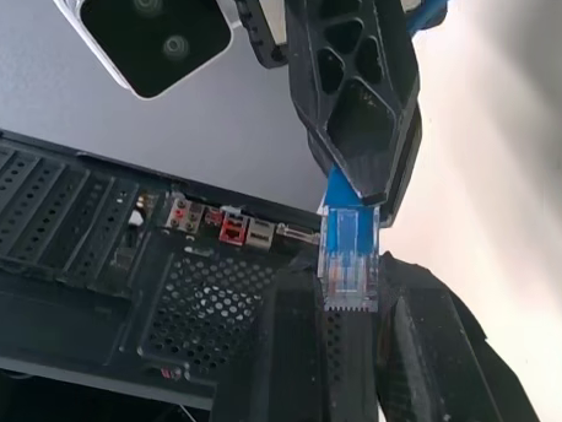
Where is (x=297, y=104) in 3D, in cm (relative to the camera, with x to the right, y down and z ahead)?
(0.3, -2.2, 9.9)

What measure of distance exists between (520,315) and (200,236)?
246mm

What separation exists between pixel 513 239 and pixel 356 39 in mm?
157

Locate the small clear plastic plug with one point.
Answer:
(345, 255)

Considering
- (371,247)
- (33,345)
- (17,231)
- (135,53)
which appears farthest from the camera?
(17,231)

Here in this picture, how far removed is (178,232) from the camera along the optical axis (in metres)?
0.375

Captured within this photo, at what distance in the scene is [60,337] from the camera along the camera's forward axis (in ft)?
0.977

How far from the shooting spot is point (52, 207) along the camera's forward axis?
36.6 cm

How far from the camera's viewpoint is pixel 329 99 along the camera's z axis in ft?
0.305

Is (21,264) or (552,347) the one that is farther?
(21,264)

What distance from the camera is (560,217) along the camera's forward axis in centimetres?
18.7

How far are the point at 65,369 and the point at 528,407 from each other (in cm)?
28.6

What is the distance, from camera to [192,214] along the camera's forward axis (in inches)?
15.40

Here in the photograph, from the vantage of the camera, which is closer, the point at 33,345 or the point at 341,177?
the point at 341,177

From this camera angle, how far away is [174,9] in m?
0.150

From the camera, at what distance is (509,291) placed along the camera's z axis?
0.678 ft

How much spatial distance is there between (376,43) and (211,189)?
33.1 cm

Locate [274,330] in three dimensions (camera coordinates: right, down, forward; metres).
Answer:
(-0.001, 0.017, 0.068)
